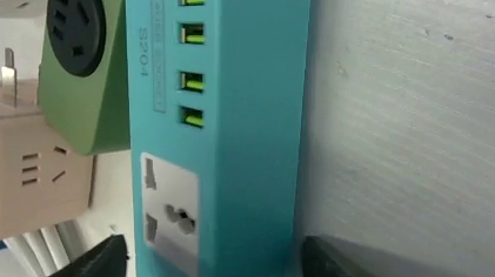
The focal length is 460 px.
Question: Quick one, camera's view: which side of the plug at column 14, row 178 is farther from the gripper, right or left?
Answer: left

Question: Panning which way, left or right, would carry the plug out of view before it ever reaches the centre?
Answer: right

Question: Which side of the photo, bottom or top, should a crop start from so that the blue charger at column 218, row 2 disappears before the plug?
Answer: top

